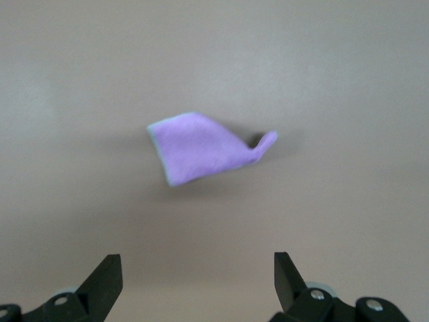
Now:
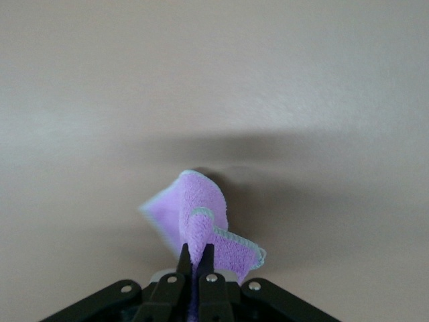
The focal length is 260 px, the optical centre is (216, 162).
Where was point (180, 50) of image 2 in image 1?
[204, 19]
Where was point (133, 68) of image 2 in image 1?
[171, 30]
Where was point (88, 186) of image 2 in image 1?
[137, 114]
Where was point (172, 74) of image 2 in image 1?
[198, 34]
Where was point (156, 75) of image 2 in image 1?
[187, 35]
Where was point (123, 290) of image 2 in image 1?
on the gripper
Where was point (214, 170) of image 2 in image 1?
[227, 98]
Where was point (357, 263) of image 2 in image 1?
[311, 149]
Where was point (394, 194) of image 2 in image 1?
[330, 107]
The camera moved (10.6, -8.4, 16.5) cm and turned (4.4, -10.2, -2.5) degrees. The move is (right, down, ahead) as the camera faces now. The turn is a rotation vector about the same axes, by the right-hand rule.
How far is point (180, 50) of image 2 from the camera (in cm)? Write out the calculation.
Same point in image 1: (204, 19)
Lens distortion: small
With the camera's turn undone = (204, 19) rotated by (-4.4, 10.2, 2.5) degrees = (256, 43)
Parallax in x = 256 - 180 = 76 px
Pixels from centre = 256 - 216 = 40 px
Depth = (focal length × move right - pixels from centre × move ahead) / parallax = (260 × 10.6 - 40 × 16.5) / 76 = (2756 - 660) / 76 = 2096 / 76 = 27.6 cm
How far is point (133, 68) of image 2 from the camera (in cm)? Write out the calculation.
Same point in image 1: (171, 30)
Lens distortion: small
With the camera's turn undone = (171, 30) rotated by (-4.4, 10.2, 2.5) degrees = (224, 55)
Parallax in x = 224 - 133 = 91 px
Pixels from centre = 224 - 216 = 8 px
Depth = (focal length × move right - pixels from centre × move ahead) / parallax = (260 × 10.6 - 8 × 16.5) / 91 = (2756 - 132) / 91 = 2624 / 91 = 28.8 cm
